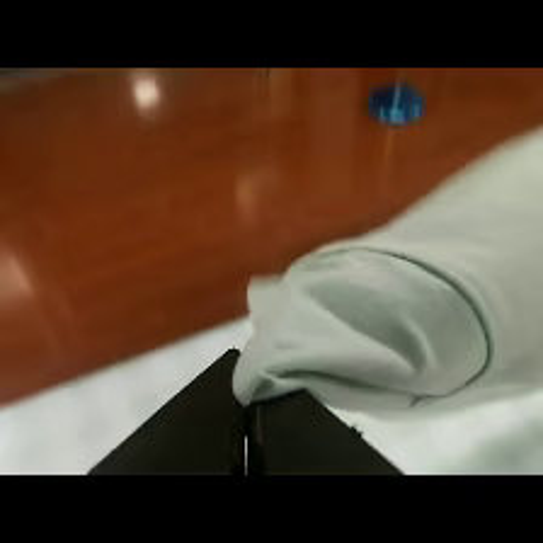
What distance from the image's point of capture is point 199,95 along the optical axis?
4.081ft

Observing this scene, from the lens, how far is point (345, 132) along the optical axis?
3.758 feet

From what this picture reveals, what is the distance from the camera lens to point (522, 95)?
120.4 cm

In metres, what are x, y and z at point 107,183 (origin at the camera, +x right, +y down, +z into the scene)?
(-0.268, -0.181, 1.075)

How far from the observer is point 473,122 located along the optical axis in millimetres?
1154

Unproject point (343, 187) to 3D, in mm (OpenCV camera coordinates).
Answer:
(160, -166, 1039)

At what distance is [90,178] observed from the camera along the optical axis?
3.556 ft

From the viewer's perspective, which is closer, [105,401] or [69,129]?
[105,401]

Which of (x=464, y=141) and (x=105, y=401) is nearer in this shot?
(x=105, y=401)

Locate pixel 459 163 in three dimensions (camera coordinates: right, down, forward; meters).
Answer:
(0.381, -0.217, 1.075)

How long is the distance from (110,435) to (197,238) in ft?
1.204

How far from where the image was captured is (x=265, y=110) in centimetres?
120.3

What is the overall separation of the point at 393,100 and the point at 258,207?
16.69 inches

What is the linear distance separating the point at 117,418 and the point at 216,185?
47.9cm

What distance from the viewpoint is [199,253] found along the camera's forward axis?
94.9 centimetres

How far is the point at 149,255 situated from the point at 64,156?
1.076 feet

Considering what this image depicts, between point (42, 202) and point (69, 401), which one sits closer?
point (69, 401)

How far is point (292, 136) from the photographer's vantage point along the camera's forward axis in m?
1.142

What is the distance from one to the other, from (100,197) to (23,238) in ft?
0.501

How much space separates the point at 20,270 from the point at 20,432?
1.003 feet

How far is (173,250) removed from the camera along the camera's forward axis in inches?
37.71
